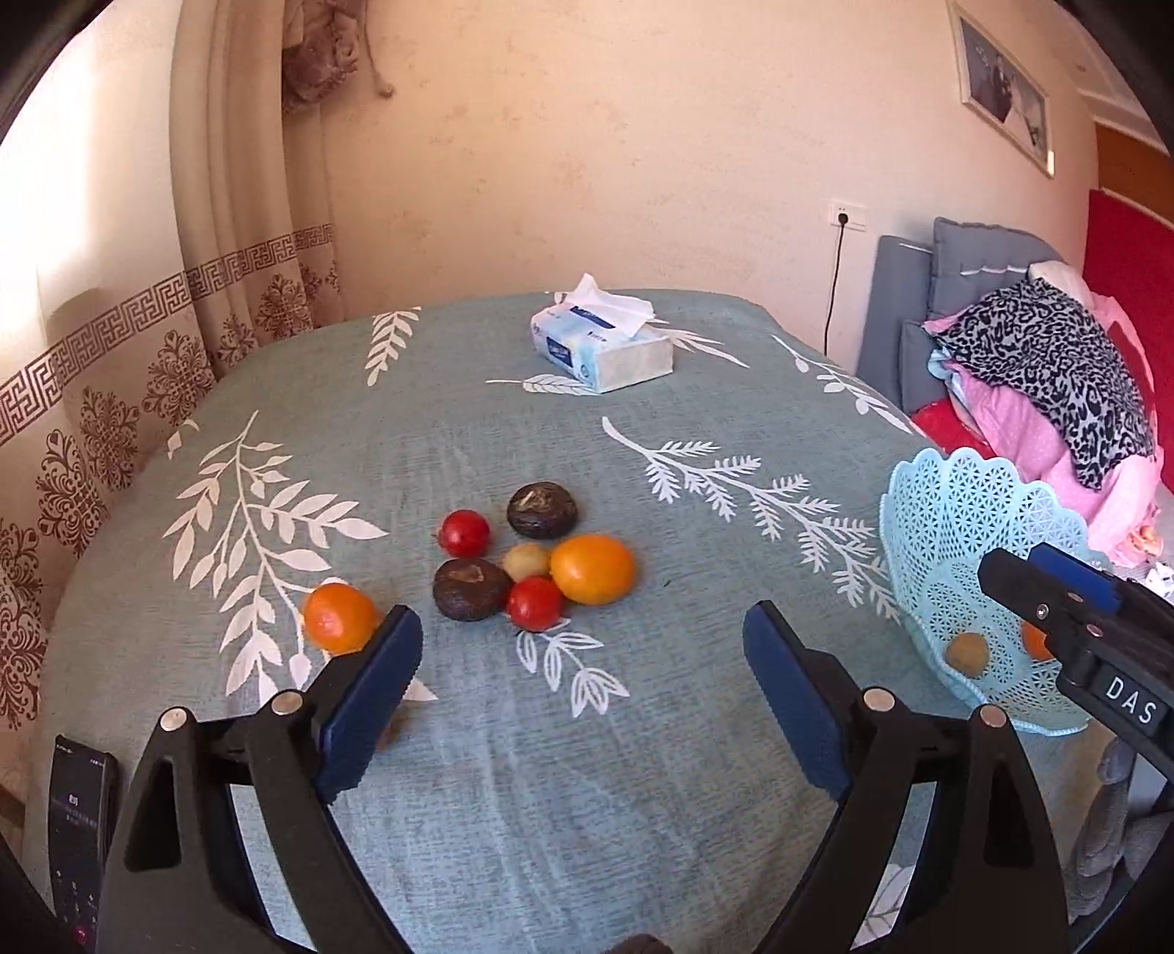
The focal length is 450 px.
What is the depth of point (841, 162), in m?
0.985
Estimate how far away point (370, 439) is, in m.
0.349
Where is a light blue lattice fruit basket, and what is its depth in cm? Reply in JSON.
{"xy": [943, 511], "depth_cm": 24.3}
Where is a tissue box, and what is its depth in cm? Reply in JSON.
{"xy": [609, 359], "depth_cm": 38.6}
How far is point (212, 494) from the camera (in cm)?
28.4
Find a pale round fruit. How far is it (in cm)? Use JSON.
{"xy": [527, 561], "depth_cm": 23.0}
